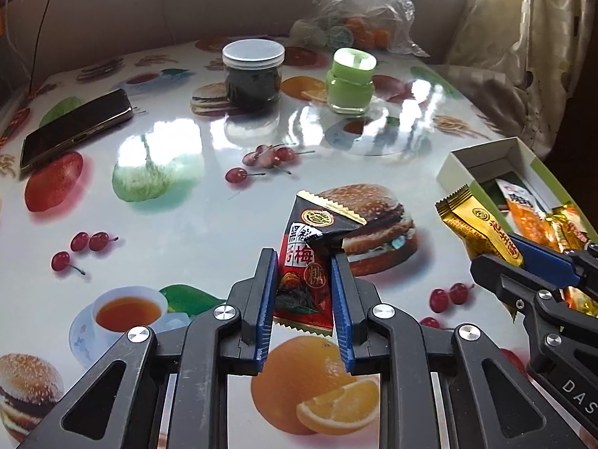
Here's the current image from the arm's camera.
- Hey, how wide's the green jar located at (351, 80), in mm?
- 51mm
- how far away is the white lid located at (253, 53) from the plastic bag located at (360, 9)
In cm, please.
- 23.9cm
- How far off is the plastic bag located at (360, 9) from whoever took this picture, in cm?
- 39.7cm
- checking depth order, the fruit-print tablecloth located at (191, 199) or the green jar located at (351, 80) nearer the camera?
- the fruit-print tablecloth
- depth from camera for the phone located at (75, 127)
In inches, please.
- 10.0in
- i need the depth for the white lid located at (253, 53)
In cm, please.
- 28.3cm
